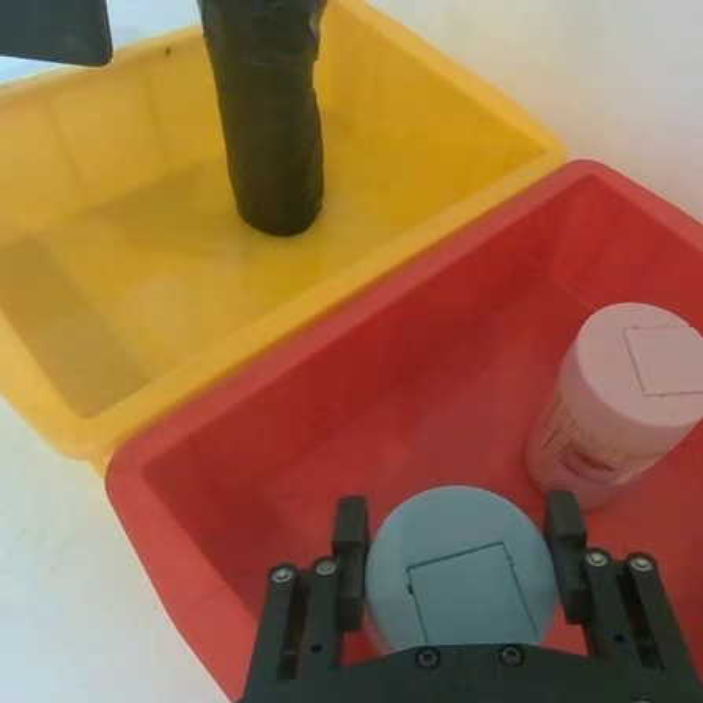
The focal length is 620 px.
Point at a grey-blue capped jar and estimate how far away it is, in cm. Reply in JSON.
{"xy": [452, 574], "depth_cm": 15.2}
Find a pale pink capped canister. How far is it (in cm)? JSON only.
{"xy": [633, 401], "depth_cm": 19.7}
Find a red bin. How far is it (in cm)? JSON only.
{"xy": [209, 474], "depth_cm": 20.8}
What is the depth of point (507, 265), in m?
0.277
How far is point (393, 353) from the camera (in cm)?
25.4
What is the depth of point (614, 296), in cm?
30.3
